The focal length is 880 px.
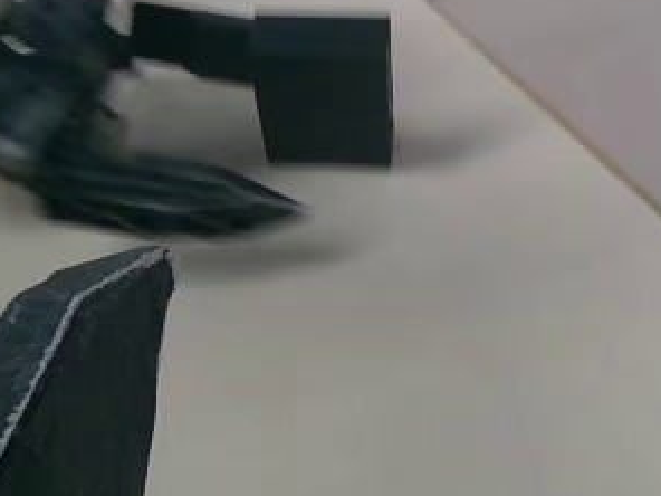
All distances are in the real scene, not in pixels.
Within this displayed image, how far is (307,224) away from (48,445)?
0.21m

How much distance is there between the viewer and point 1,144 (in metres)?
0.25

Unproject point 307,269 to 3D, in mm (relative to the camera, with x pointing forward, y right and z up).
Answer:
(271, -7, -6)

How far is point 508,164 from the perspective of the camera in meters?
0.30

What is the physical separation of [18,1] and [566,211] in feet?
0.60

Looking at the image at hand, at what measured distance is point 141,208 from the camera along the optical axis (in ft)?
0.83

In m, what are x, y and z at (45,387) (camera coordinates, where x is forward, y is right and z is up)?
(0.069, -0.022, -0.011)

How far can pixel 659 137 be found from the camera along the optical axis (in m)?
0.31

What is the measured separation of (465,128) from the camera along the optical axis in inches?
12.40

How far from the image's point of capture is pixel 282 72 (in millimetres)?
268

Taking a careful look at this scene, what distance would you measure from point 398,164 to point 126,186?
96mm

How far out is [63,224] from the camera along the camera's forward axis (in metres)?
0.28

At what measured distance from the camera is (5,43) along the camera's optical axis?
0.26 metres

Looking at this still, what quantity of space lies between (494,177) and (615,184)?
0.04 meters

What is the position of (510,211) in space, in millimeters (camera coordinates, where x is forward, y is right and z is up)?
(290, 60, 12)

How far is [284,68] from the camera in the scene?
267 millimetres

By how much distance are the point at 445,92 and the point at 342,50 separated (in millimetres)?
75
